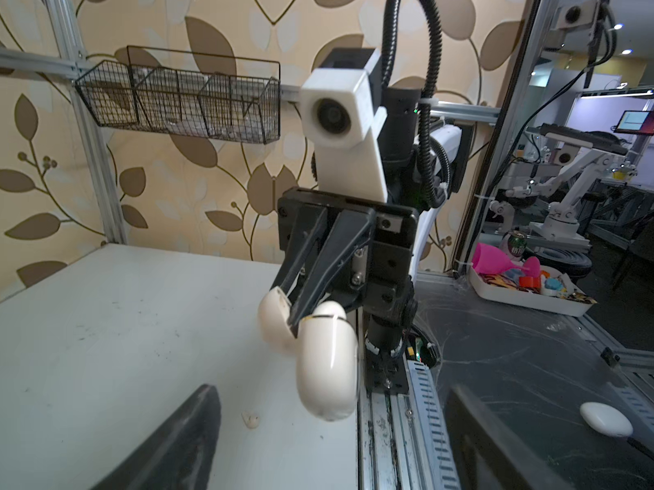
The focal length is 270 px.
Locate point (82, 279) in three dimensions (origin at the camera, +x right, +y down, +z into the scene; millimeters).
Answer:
(-556, 74, 637)

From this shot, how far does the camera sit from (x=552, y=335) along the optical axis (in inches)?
23.22

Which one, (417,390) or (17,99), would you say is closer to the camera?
(417,390)

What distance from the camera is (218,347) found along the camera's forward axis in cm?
49.8

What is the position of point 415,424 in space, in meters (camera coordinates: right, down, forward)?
(0.130, 0.246, 0.397)

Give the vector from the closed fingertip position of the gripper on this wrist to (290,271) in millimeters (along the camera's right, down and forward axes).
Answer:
(-21, -38, 52)

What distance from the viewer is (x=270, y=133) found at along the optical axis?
0.62 m

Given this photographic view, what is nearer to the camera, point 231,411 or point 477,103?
point 231,411

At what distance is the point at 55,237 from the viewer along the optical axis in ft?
2.21

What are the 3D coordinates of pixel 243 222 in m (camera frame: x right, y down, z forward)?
(-0.243, -0.061, 0.809)

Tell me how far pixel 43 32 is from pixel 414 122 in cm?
85.5

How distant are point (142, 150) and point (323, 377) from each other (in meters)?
0.87

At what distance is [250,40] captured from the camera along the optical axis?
62.2cm

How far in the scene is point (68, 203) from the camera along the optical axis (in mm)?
699

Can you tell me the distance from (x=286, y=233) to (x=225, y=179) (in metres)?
0.63

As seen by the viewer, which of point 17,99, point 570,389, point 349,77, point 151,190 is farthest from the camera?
point 151,190

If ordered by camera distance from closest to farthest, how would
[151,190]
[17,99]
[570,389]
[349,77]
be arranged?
[349,77] < [570,389] < [17,99] < [151,190]

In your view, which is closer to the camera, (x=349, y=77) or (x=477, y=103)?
(x=349, y=77)

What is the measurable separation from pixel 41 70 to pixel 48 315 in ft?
1.58

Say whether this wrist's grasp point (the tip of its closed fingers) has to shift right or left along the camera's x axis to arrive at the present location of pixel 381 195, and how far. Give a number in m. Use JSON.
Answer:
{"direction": "right", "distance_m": 0.036}

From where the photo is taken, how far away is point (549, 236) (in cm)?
105.9

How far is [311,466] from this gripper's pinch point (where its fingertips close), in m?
0.33

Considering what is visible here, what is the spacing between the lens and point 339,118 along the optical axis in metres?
0.14

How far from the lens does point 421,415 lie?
411mm

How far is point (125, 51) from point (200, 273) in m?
0.52

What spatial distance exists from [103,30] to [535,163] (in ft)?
3.55

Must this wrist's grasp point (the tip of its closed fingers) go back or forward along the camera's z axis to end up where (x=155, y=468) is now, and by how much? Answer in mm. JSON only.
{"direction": "back", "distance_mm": 31}
